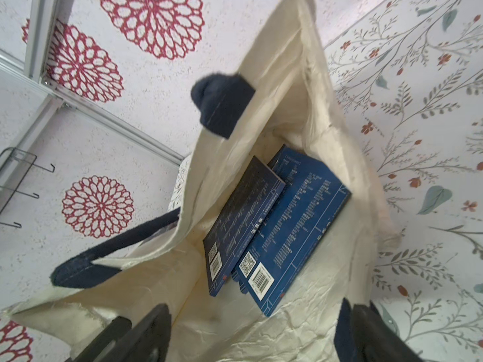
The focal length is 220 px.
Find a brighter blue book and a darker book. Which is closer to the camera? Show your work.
Brighter blue book: at (294, 232), depth: about 28.7 cm
Darker book: at (242, 218), depth: about 33.9 cm
Comparison: 28.7 < 33.9
Closer: brighter blue book
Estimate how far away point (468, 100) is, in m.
0.233
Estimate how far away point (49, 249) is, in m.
0.532
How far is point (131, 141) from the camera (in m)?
0.746
